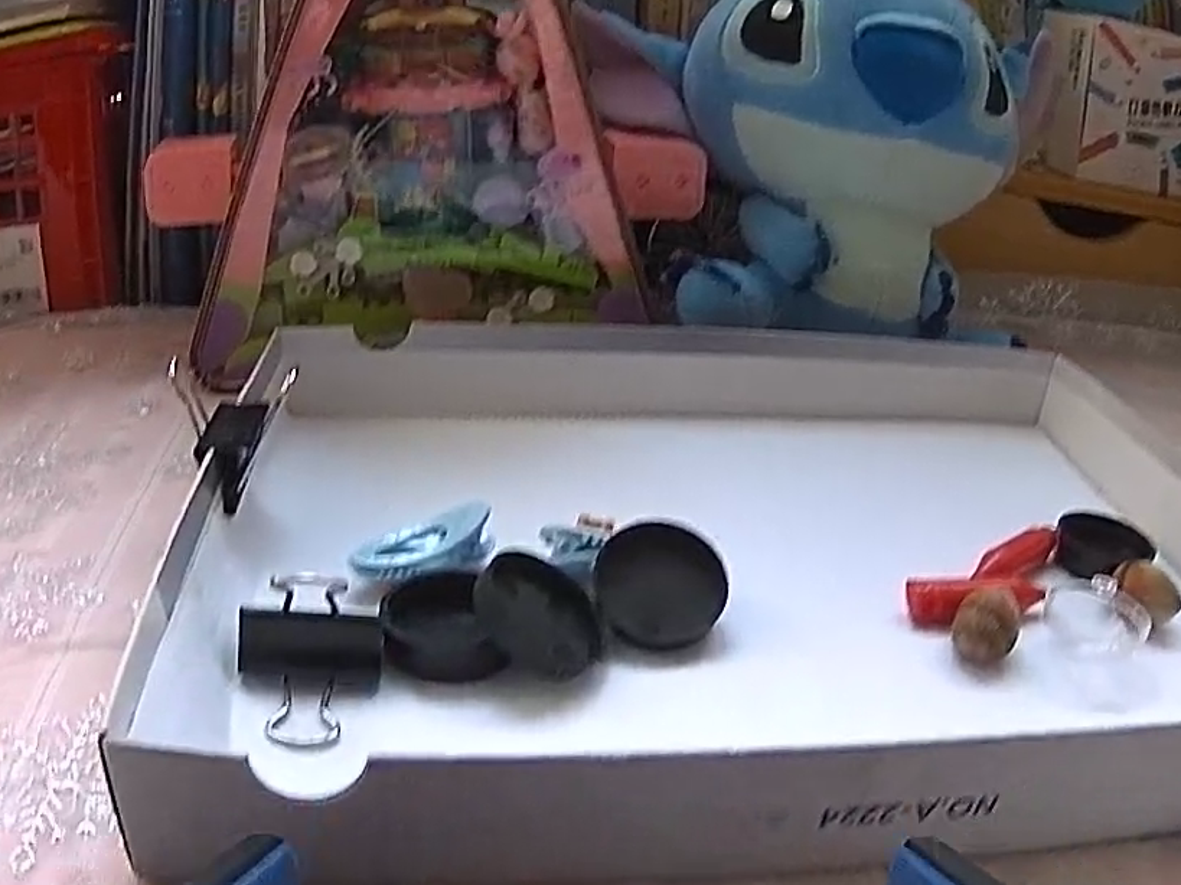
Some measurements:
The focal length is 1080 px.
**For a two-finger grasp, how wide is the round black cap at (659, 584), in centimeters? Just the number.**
3.4

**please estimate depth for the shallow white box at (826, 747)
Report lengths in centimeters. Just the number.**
18.5

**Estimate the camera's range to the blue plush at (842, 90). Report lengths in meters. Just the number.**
0.375

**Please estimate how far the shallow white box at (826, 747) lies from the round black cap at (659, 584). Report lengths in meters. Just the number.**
0.088

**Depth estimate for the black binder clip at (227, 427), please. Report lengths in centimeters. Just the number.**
28.1

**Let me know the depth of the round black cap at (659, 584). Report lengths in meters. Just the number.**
0.264

